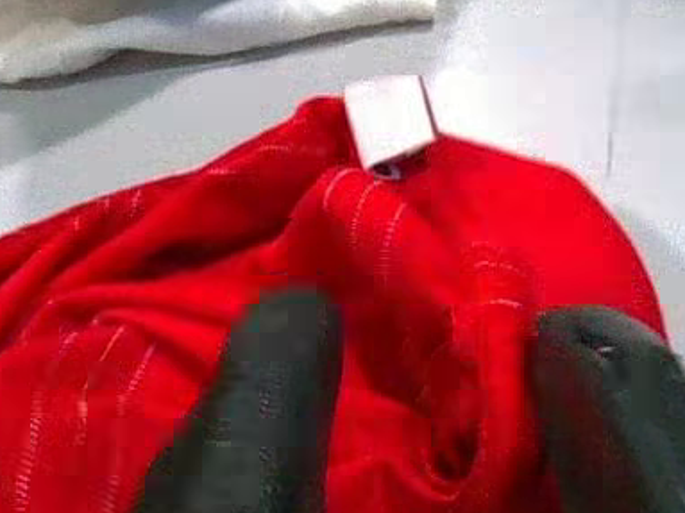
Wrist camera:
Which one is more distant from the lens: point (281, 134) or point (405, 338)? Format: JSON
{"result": "point (281, 134)"}
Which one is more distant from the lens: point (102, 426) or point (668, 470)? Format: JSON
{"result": "point (102, 426)"}
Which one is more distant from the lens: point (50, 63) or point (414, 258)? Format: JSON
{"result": "point (50, 63)"}
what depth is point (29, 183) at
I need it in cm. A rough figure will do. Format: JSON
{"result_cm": 25}
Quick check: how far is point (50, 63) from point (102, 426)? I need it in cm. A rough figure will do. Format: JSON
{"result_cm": 18}
